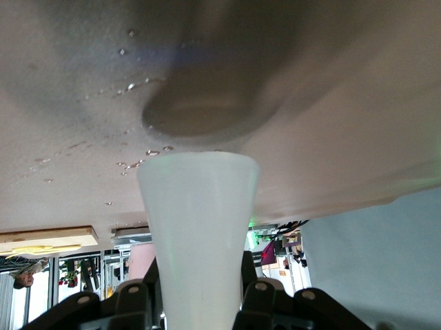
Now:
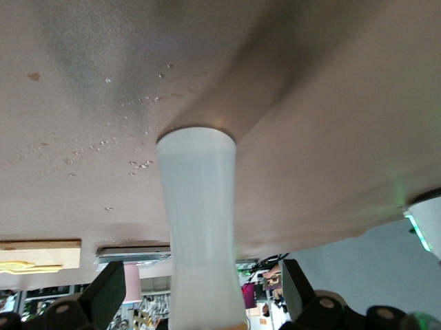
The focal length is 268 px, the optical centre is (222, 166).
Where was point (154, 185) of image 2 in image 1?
hidden
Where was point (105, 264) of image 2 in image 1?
[121, 245]
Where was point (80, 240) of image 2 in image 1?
[91, 226]
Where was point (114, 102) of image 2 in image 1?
[63, 100]
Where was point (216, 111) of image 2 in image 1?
[223, 99]
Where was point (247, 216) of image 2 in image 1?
[267, 197]
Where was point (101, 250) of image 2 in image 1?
[116, 231]
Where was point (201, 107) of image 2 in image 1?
[200, 96]
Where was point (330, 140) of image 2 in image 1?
[385, 122]
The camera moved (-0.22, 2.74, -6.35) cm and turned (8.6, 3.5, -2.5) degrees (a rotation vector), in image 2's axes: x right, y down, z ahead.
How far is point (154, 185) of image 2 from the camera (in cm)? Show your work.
In image 1: hidden, so can't triangulate
Depth by eye ≈ 31.2 cm
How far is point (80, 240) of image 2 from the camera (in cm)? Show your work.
In image 1: (91, 226)
Lens distortion: small
With the camera's turn undone = (91, 226) rotated by (-8.6, -3.5, 2.5) degrees = (60, 266)
Shift in y = 266 − 240 = 26 px
Pixels from centre = 266 − 166 = 100 px
Depth = (focal length × move down − pixels from centre × move ahead) ÷ shift = (268 × 2.74 − 100 × (-6.35)) ÷ 26 = (734.32 − (-635)) ÷ 26 = 1369.32 ÷ 26 = 52.7 cm
